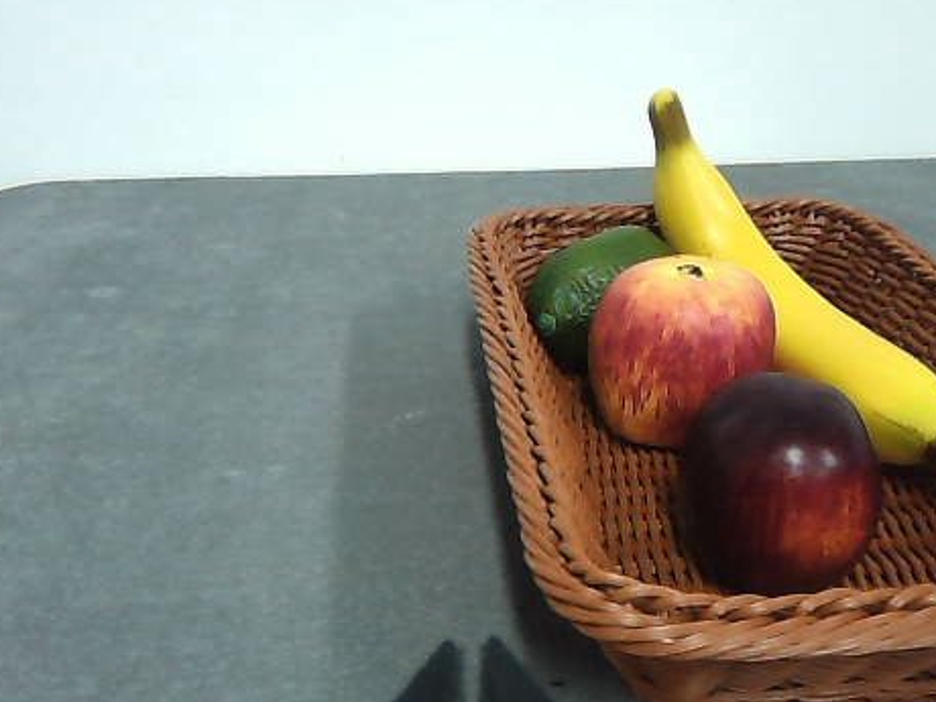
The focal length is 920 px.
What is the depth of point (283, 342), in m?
0.471
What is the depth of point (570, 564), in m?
0.226
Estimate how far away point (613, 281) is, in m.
0.354
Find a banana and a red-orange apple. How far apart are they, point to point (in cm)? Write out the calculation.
Banana: pixel (908, 407), depth ≈ 32.2 cm
Red-orange apple: pixel (682, 326), depth ≈ 32.6 cm
Gap across the image ≈ 8.3 cm
Depth gap = 32.6 - 32.2 = 0.4 cm
Distance = √(gap across the image² + depth gap²) = √(8.3² + 0.4²) = 8.3 cm
